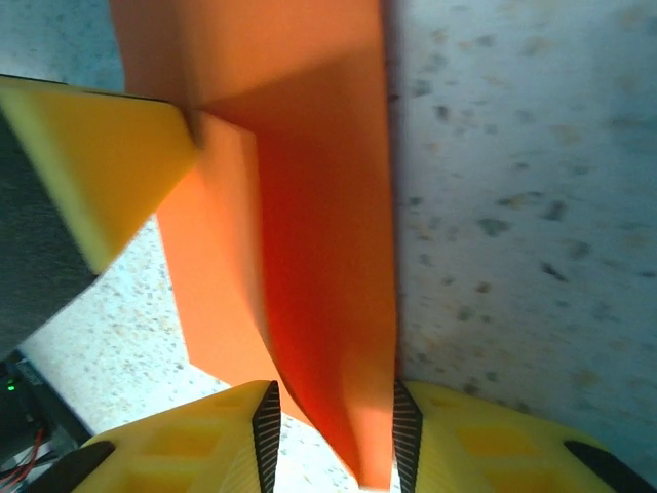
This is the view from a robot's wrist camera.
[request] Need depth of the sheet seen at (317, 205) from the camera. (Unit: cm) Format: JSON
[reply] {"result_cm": 8.9}
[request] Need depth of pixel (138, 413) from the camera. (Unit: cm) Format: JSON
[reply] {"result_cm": 21.5}
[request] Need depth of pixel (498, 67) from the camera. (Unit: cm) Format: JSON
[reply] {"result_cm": 6.1}
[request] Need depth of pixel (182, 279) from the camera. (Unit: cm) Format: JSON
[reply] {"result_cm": 13.9}
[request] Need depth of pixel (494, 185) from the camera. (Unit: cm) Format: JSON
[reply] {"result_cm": 6.6}
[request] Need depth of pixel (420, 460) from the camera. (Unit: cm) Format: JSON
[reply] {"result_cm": 7.0}
